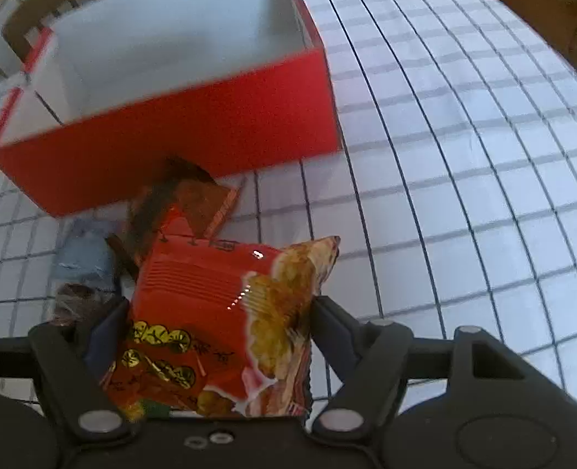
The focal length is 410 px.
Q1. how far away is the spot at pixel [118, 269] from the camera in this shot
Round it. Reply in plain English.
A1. Relative to the camera, the spot at pixel [118, 269] sits at a depth of 29 centimetres.

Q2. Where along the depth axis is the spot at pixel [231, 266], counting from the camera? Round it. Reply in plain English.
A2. The camera sees the spot at pixel [231, 266] at a depth of 12 centimetres.

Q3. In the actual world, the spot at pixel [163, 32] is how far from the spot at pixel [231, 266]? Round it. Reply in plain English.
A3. From the spot at pixel [163, 32] to the spot at pixel [231, 266] it is 39 centimetres.

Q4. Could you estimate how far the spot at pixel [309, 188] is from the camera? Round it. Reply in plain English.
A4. The range from the camera to the spot at pixel [309, 188] is 32 centimetres.

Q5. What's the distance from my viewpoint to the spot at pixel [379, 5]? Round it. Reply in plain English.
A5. The z-distance from the camera to the spot at pixel [379, 5] is 43 centimetres.

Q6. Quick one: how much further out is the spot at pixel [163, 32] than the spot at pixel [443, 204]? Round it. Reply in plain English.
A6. The range offset of the spot at pixel [163, 32] beyond the spot at pixel [443, 204] is 12 centimetres.

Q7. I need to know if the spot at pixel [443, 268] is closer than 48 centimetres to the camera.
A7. Yes.

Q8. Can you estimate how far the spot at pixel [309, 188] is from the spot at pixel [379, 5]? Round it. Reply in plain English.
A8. In the real scene, the spot at pixel [379, 5] and the spot at pixel [309, 188] are separated by 28 centimetres, point to point.

